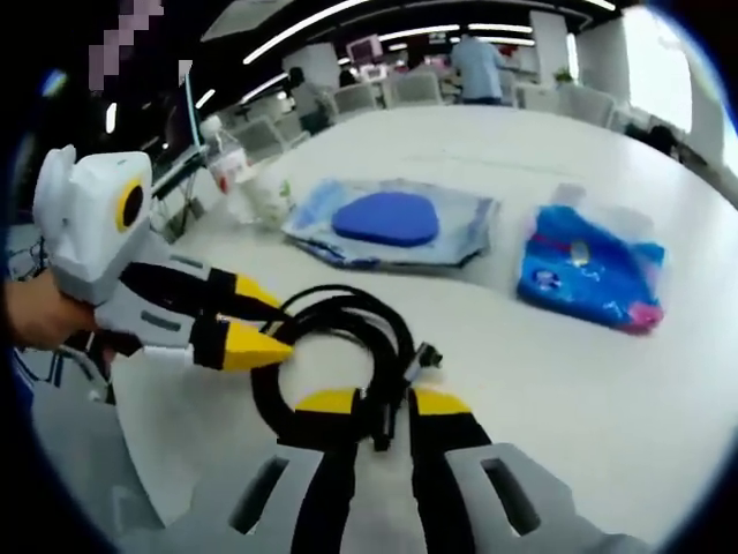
How far does the plastic bottle at pixel column 221, row 156 lie from the point of view of this shot, in inches?
about 9.8 inches
Tell me the distance from the viewpoint to point column 347, row 140. [inches]
about 21.5 inches
If I drew a straight line from the plastic bottle at pixel column 221, row 156 to point column 430, row 379, how long would it be, in inches?
about 13.9 inches
